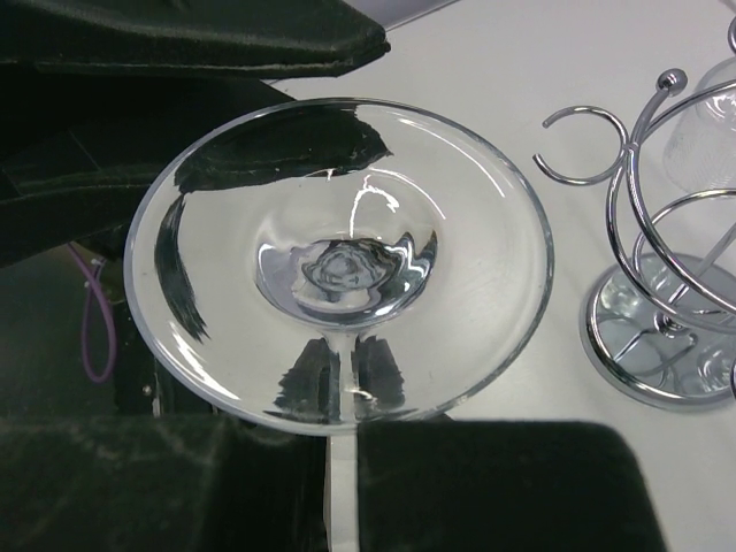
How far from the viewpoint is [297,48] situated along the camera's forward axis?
0.256 feet

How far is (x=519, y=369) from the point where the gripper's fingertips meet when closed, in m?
0.331

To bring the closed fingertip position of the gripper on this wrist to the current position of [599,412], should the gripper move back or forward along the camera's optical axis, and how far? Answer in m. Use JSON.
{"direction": "forward", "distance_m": 0.255}

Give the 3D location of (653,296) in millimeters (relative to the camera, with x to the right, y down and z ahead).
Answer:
(165, 10, 260)

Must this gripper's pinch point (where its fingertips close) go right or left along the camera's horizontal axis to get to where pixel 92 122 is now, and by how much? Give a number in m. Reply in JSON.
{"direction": "left", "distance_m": 0.067}

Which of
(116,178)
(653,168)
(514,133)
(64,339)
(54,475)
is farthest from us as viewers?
(64,339)

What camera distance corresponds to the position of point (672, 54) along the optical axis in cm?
52.5

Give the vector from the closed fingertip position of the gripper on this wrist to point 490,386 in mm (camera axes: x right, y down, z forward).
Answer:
(122, 86, 289)

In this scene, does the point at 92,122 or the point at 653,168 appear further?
the point at 653,168

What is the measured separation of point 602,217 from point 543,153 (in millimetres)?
103

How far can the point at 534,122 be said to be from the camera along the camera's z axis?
0.539 m

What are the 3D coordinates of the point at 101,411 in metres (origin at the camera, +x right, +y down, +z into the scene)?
(-0.328, 0.162, 0.544)

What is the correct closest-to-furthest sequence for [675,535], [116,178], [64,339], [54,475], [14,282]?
[54,475], [116,178], [675,535], [64,339], [14,282]

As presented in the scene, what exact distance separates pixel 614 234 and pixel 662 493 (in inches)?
9.86

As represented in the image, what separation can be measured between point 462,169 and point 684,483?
1.263ft

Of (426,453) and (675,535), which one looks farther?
(675,535)

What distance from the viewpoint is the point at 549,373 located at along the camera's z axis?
42.7 centimetres

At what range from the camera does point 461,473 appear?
3.1 centimetres

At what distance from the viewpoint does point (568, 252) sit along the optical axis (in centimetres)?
46.7

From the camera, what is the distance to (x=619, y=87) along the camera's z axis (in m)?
0.527

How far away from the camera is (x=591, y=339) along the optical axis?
1.372 feet

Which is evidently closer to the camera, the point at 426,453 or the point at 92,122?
the point at 426,453

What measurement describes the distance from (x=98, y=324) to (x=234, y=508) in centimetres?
66.3

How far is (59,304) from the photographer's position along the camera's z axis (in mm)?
632

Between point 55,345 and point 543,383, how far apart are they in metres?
0.617

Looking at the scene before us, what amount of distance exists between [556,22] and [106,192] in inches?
25.76

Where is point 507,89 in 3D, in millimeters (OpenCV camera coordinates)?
(173, -240, 569)
